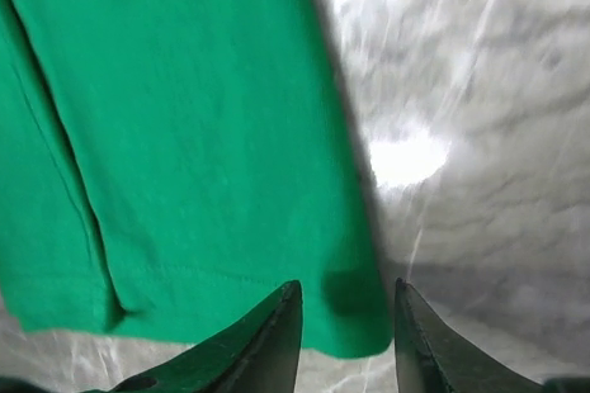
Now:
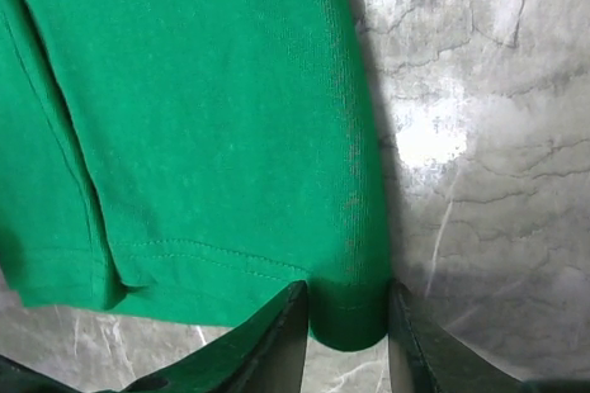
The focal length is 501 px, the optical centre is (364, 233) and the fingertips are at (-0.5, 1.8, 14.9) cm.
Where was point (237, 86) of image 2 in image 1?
[229, 128]
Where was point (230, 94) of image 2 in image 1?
[223, 134]
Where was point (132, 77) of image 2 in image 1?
[133, 119]
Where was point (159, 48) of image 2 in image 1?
[158, 94]
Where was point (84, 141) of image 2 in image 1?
[86, 175]
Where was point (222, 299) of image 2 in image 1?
[217, 320]
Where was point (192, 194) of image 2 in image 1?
[188, 223]
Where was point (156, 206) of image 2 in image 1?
[155, 234]
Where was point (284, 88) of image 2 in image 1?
[272, 129]
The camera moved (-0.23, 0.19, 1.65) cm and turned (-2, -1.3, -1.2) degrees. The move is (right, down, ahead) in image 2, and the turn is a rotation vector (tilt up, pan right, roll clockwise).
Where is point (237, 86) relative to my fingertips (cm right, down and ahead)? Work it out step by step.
In image 1: (229, 128)
Lens distortion: small
Corrected for the turn = (229, 128) rotated by (2, 1.3, 1.2) degrees = (242, 108)
Parallax in y = 108 - 86 = 22 px
Pixels from centre = 108 - 233 = -125 px
Depth = (focal length × move down - pixels from centre × move ahead) / parallax = (501 × 0.19 - (-125) × 1.65) / 22 = (95.19 - (-206.25)) / 22 = 301.44 / 22 = 13.7 cm
Right of the camera = (x - centre x) × depth / focal length = (237 - 364) × 13.7 / 501 = -3.5 cm
Down from the camera = (y - centre y) × depth / focal length = (86 - 233) × 13.7 / 501 = -4.0 cm
Offset = (right, down, depth) - fingertips = (-3.5, -4.0, 13.7) - (-0.5, 1.8, 14.9) = (-3.0, -5.8, -1.2) cm
Between the fingers? no
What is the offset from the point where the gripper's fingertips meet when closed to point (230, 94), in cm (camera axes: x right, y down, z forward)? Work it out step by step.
In image 1: (223, 134)
Lens distortion: small
Corrected for the turn = (223, 134) rotated by (2, 1.3, 1.2) degrees = (236, 114)
Parallax in y = 114 - 94 = 20 px
Pixels from centre = 114 - 233 = -119 px
Depth = (focal length × move down - pixels from centre × move ahead) / parallax = (501 × 0.19 - (-119) × 1.65) / 20 = (95.19 - (-196.35)) / 20 = 291.54 / 20 = 14.6 cm
Right of the camera = (x - centre x) × depth / focal length = (230 - 364) × 14.6 / 501 = -3.9 cm
Down from the camera = (y - centre y) × depth / focal length = (94 - 233) × 14.6 / 501 = -4.1 cm
Offset = (right, down, depth) - fingertips = (-3.9, -4.1, 14.6) - (-0.5, 1.8, 14.9) = (-3.4, -5.9, -0.3) cm
Between the fingers? no
